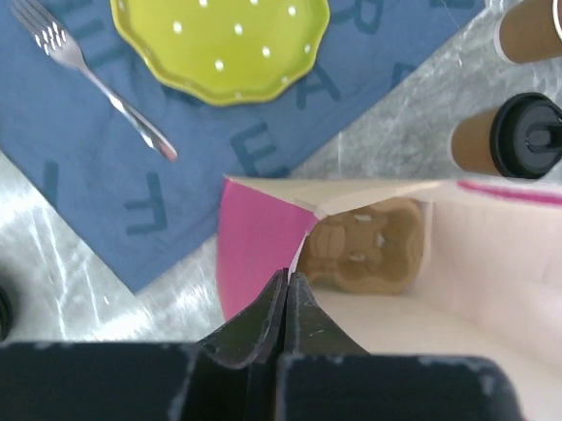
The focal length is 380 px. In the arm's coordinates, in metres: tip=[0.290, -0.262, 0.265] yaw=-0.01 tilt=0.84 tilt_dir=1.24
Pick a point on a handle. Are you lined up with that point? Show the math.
Handle: pixel (150, 135)
Spot straight below the gripper: (222, 232)
Error right in the image ≈ -0.062 m
Error up in the image ≈ 0.089 m
Image right, in the arm's axes = (cos(yaw), sin(yaw)) = (cos(-0.01), sin(-0.01)) = (1.000, -0.010)
Image up, in the arm's axes = (-sin(yaw), cos(yaw)) = (0.010, 1.000)
Move = error right · image right + error up · image up = -0.062 · (1.000, -0.010) + 0.089 · (0.010, 1.000) = (-0.061, 0.090) m
New position = tip + move = (0.290, -0.262) + (-0.061, 0.090) = (0.229, -0.172) m
Length of the move = √((-0.061)² + 0.090²) = 0.109 m
Lined up (within 0.02 m)? 0.109 ≥ 0.02, so no
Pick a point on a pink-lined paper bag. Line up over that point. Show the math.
Pink-lined paper bag: pixel (518, 268)
Spot straight below the gripper: (222, 232)
Error right in the image ≈ 0.223 m
Error up in the image ≈ -0.023 m
Image right, in the arm's axes = (cos(yaw), sin(yaw)) = (cos(-0.01), sin(-0.01)) = (1.000, -0.010)
Image up, in the arm's axes = (-sin(yaw), cos(yaw)) = (0.010, 1.000)
Move = error right · image right + error up · image up = 0.223 · (1.000, -0.010) + (-0.023) · (0.010, 1.000) = (0.223, -0.025) m
New position = tip + move = (0.290, -0.262) + (0.223, -0.025) = (0.513, -0.287) m
Length of the move = √(0.223² + (-0.025)²) = 0.224 m
Lined up to begin with (within 0.02 m)? 0.224 ≥ 0.02, so no
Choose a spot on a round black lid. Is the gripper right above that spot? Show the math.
Round black lid: pixel (532, 130)
Spot straight below the gripper: (222, 232)
Error right in the image ≈ 0.287 m
Error up in the image ≈ 0.101 m
Image right, in the arm's axes = (cos(yaw), sin(yaw)) = (cos(-0.01), sin(-0.01)) = (1.000, -0.010)
Image up, in the arm's axes = (-sin(yaw), cos(yaw)) = (0.010, 1.000)
Move = error right · image right + error up · image up = 0.287 · (1.000, -0.010) + 0.101 · (0.010, 1.000) = (0.288, 0.098) m
New position = tip + move = (0.290, -0.262) + (0.288, 0.098) = (0.578, -0.164) m
Length of the move = √(0.288² + 0.098²) = 0.304 m
Lined up (within 0.02 m)? 0.304 ≥ 0.02, so no
